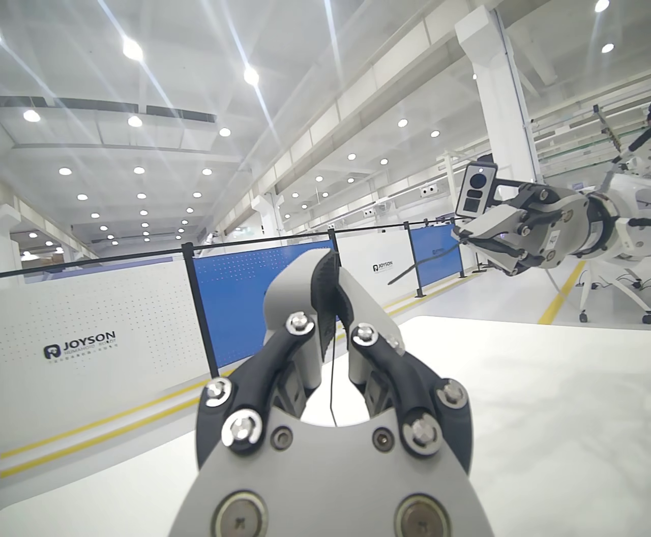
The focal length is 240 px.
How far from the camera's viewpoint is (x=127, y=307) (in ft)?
5.350

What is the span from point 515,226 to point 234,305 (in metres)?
1.733

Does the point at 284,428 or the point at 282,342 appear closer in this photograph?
the point at 284,428

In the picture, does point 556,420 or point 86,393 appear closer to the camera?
point 556,420

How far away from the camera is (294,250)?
6.618 feet

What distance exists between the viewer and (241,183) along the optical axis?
652.1 cm

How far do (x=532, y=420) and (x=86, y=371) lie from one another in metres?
2.297

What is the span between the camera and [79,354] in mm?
1491

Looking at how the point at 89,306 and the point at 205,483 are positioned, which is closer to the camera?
the point at 205,483

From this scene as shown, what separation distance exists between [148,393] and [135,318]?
1.837 ft

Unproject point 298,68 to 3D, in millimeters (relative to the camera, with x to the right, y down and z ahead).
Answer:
(-558, -3584, 4214)

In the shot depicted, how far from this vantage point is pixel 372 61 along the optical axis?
401.6 cm

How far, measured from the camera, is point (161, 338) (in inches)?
68.10

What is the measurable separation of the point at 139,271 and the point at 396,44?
4843mm

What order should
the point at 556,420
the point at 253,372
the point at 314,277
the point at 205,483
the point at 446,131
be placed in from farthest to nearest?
the point at 446,131
the point at 556,420
the point at 314,277
the point at 253,372
the point at 205,483

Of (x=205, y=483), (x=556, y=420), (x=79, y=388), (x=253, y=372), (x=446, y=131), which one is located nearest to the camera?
(x=205, y=483)

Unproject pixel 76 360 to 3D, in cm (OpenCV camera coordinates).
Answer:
(-166.0, 60.1, 148.5)

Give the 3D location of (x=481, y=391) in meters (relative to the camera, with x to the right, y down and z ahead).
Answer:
(0.244, 0.198, 0.381)

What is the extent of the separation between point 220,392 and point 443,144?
7000 mm

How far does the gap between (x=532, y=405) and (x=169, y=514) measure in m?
0.497

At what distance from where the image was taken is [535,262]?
0.783 feet

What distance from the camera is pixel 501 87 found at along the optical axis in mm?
3160

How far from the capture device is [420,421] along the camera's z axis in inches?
2.52
